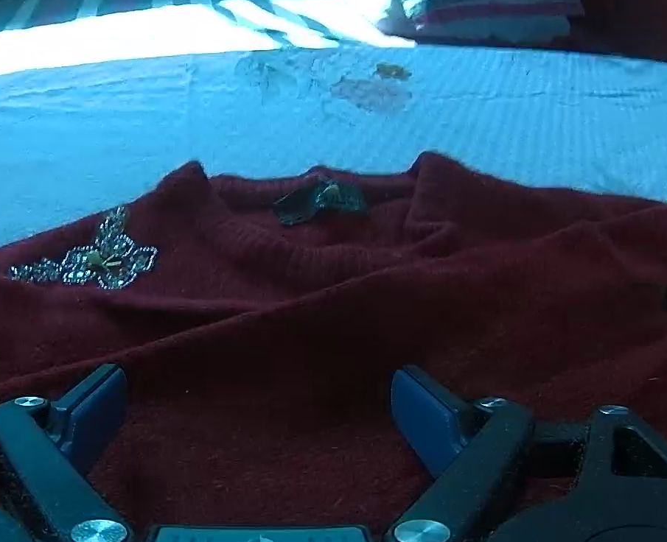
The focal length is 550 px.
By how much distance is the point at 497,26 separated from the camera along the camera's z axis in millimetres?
1158

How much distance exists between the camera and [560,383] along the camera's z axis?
0.177m

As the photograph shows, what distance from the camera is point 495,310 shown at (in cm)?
18.9

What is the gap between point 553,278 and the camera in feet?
0.669

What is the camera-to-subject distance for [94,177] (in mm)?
273

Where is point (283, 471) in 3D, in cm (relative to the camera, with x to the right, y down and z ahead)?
(-1.3, 5.7, 14.9)

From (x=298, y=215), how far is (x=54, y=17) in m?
1.353

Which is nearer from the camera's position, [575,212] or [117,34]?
[575,212]

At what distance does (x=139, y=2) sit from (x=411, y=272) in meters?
1.406

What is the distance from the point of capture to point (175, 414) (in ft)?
0.515

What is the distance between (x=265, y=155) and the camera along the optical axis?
0.995 feet

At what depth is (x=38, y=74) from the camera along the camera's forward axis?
36.6 cm

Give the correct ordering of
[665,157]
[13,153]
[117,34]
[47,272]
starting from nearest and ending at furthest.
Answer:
[47,272] → [13,153] → [665,157] → [117,34]

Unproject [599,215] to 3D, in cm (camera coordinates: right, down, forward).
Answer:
(13.4, -2.6, 25.3)

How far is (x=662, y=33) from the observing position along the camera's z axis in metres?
1.071

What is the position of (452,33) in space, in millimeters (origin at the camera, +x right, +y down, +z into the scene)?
(280, -528, 1145)

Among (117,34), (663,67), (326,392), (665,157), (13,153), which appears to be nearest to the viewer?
(326,392)

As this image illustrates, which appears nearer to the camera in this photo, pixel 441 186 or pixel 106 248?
pixel 106 248

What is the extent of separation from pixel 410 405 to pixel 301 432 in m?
0.045

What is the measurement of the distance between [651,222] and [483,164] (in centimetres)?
11.1

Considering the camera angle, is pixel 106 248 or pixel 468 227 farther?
pixel 468 227

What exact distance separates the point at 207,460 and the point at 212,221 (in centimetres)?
11.9

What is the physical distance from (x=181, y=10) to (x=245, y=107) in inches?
42.99
